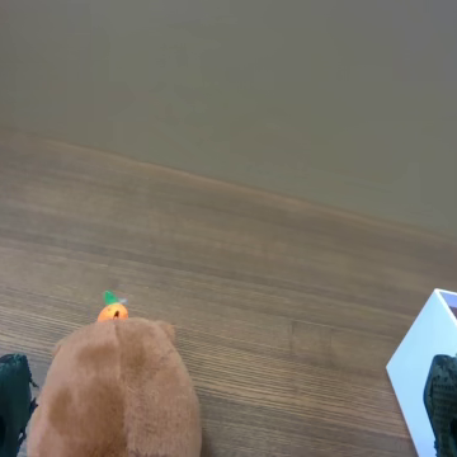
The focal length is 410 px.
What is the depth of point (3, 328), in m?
0.299
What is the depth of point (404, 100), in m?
0.547
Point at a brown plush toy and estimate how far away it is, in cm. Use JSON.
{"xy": [118, 401], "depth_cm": 19.2}
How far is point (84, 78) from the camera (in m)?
0.554
